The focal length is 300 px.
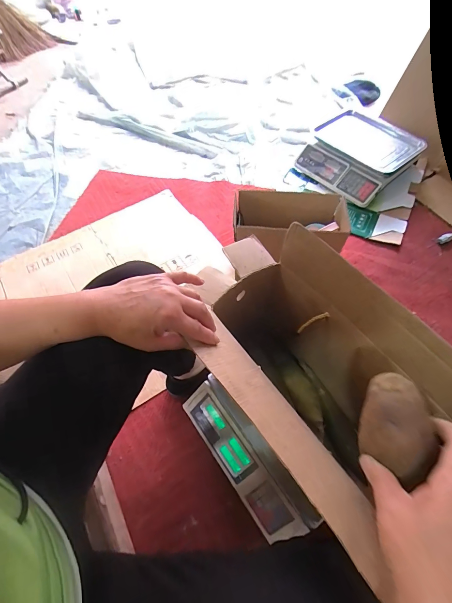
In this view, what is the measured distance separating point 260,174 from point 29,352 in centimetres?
107.9

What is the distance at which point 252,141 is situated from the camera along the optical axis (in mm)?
1278

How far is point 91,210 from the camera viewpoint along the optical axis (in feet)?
3.580

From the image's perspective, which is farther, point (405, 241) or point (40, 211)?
point (40, 211)

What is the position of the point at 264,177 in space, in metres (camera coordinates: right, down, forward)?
(0.152, -0.484, 1.177)

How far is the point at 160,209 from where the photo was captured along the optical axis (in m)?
1.092

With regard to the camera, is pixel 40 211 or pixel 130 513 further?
pixel 40 211

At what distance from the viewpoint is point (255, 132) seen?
1306mm

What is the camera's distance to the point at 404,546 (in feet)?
0.675

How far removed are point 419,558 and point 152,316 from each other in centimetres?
27.5

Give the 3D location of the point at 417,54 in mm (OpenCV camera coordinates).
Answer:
(688, -886, 1079)

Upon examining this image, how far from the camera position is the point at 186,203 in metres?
1.093

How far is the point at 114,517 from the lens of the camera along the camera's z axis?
0.610 m

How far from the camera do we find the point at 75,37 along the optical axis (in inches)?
79.25

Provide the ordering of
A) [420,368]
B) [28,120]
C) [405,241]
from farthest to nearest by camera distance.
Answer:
1. [28,120]
2. [405,241]
3. [420,368]

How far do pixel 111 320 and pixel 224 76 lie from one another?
1.715 m

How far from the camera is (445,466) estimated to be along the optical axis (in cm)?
22.5

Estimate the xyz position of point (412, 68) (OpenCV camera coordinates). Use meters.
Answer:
(0.693, -0.865, 1.118)

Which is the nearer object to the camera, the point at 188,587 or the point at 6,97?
the point at 188,587

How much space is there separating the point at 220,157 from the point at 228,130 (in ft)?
0.745

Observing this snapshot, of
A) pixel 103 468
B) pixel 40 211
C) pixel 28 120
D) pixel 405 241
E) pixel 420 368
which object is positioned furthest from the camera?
pixel 28 120

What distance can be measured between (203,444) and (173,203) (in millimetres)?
816

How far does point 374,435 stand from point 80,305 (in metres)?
0.306
